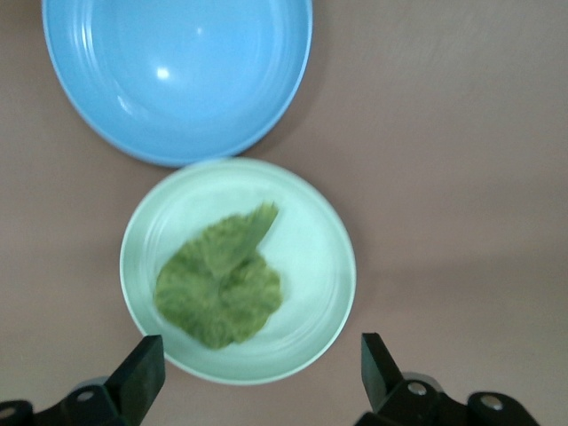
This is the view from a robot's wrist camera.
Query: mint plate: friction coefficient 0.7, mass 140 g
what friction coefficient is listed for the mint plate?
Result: 0.7
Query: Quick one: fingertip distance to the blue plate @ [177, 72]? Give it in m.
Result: 0.219 metres.
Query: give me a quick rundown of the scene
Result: Two round plates, one blue and one mint green, sit next to each other on a plain brownish surface. A green lettuce-like leaf lies on the mint one. Two black gripper fingers poke in from the bottom edge.
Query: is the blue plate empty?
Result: yes, nothing on it
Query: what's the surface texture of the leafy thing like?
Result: wrinkled and veiny
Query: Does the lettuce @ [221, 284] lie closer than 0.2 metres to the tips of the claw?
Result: Yes.
